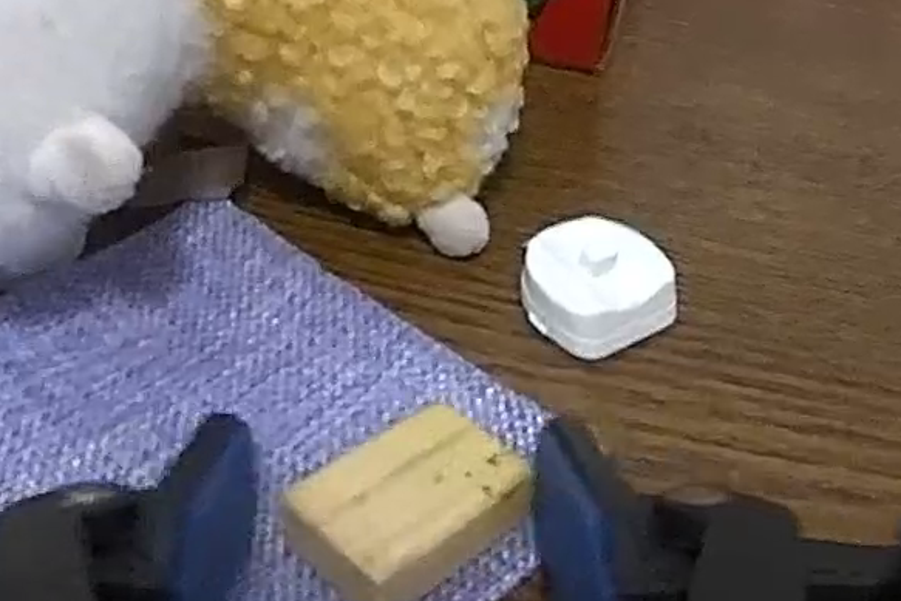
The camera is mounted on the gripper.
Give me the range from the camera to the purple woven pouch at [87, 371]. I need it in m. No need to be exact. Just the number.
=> 0.18
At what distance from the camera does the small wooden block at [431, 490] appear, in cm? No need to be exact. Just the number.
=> 15
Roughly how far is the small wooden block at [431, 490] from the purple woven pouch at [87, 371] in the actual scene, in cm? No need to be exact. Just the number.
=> 6
